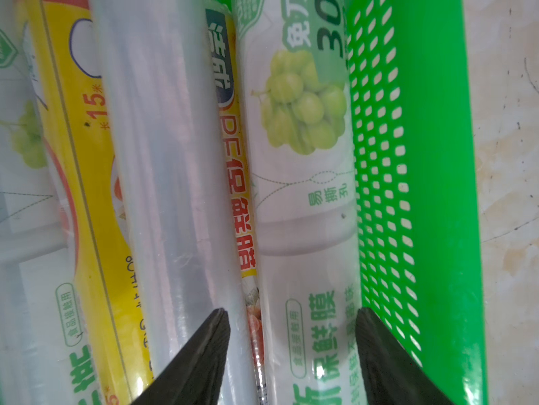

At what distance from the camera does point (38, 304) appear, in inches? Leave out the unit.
4.6
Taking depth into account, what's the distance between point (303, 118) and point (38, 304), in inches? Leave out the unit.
5.7
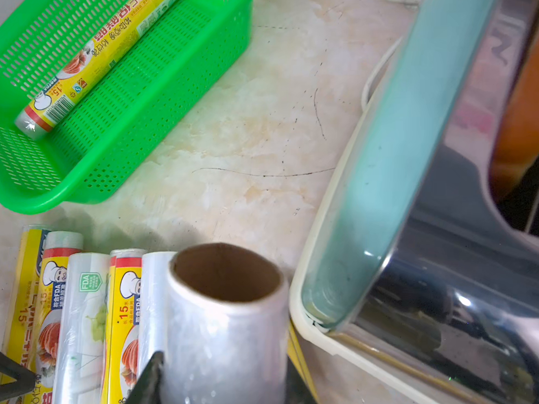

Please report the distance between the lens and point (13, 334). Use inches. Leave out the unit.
9.1
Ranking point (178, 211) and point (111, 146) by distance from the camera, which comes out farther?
point (178, 211)
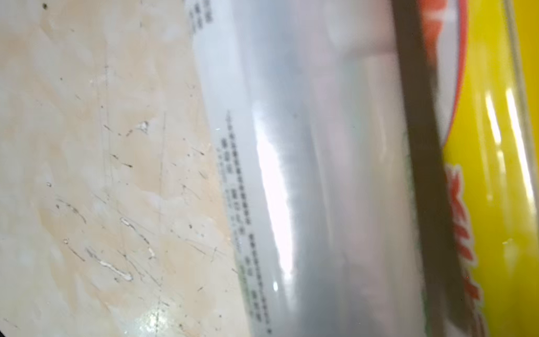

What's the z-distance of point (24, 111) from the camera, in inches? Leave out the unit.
7.0
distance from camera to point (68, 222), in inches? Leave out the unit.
6.9
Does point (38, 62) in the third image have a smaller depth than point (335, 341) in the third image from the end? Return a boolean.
False
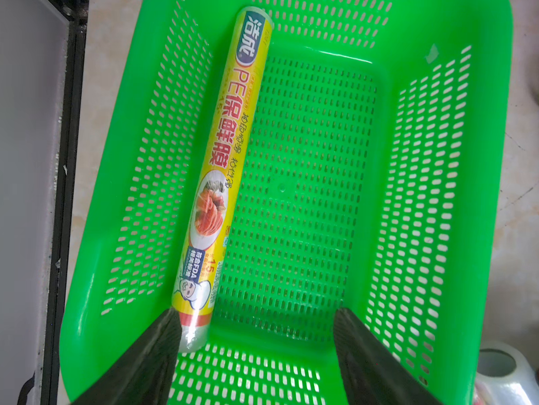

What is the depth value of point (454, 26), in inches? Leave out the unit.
7.0
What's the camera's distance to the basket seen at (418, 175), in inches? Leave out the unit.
7.8
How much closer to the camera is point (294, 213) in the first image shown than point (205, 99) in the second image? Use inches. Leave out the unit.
10.5
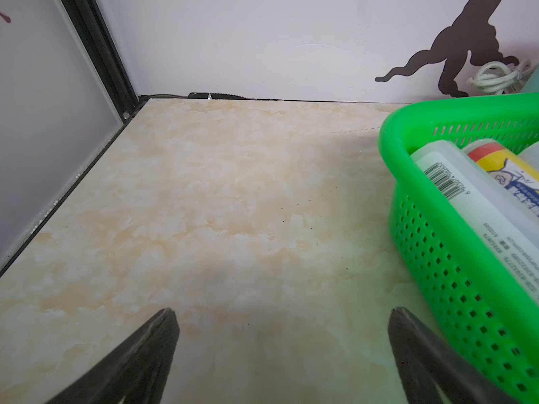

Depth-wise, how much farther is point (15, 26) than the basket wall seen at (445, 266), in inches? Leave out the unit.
5.3
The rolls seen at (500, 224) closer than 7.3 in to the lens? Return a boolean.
True
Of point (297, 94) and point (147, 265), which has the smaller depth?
point (147, 265)
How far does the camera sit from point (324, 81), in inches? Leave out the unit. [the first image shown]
3.0
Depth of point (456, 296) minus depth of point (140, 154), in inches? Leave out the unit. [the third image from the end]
-2.0
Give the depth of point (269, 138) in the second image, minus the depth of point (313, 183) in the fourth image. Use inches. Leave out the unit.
3.0
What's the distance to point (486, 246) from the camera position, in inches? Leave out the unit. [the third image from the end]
2.6
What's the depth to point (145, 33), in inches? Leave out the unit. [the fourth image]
6.1
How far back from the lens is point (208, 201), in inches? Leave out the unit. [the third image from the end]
5.5
